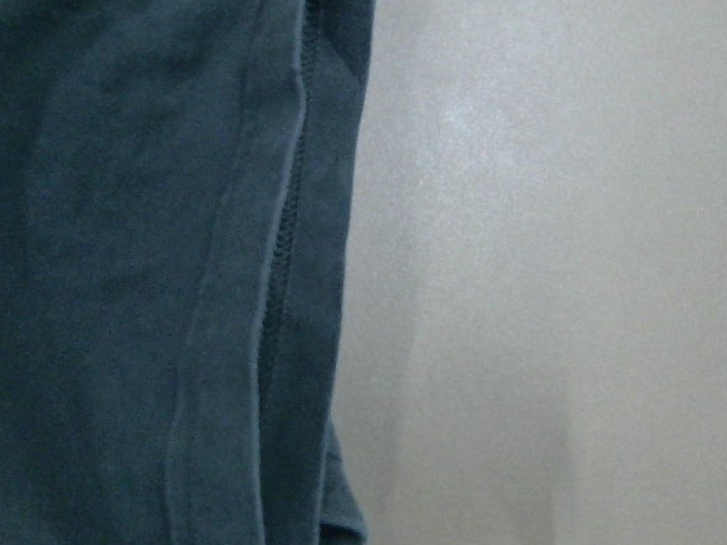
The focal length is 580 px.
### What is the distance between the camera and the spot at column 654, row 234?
0.190 m

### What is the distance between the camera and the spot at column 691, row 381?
0.181 m

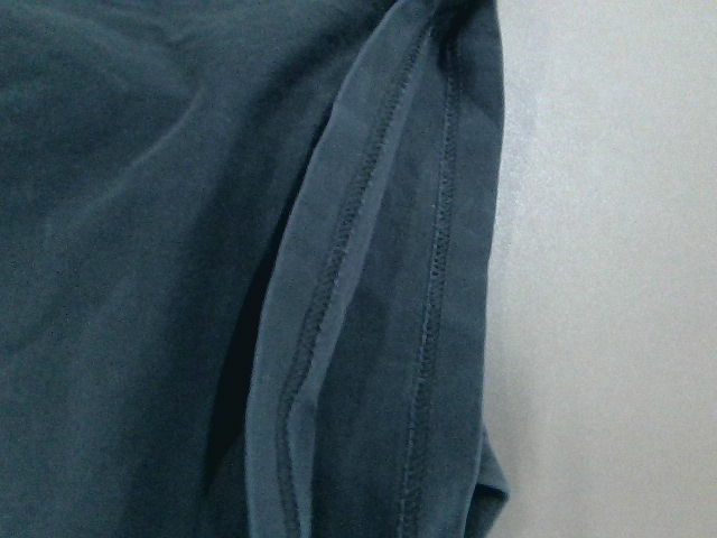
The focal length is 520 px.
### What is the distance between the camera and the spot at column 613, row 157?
0.208 m

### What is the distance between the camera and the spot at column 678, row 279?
0.200 m

